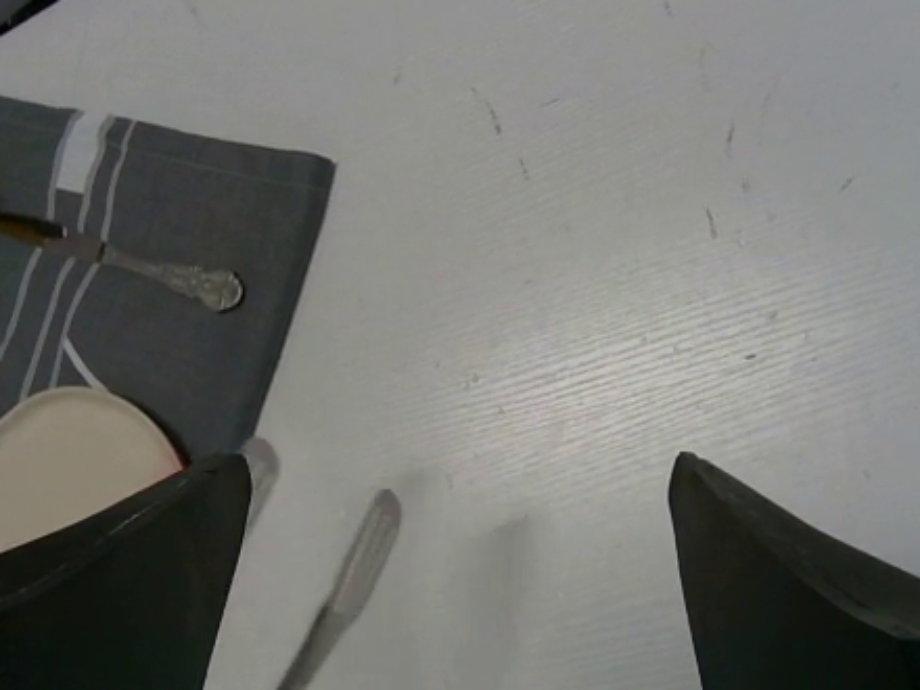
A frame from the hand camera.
Q: I'm aiming for the silver utensil seen at (x=136, y=258): left or right from here?
A: Left
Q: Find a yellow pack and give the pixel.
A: I can't answer that: there isn't a yellow pack in the photo.
